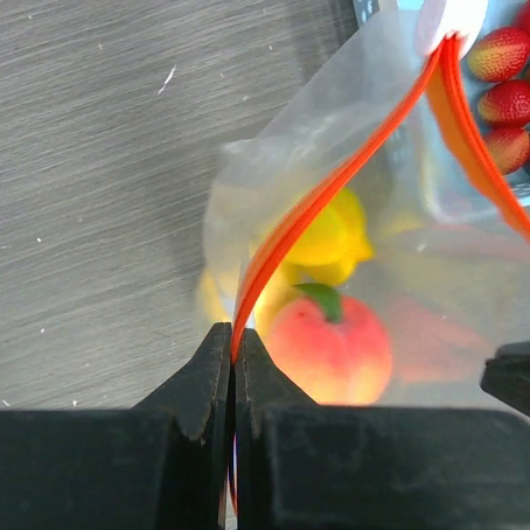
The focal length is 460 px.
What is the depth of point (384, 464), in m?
0.032
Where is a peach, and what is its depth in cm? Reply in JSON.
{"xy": [315, 356], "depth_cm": 25.9}
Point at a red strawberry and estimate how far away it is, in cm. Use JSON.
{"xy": [497, 57], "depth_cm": 32.0}
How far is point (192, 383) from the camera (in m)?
0.096
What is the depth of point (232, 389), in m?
0.099
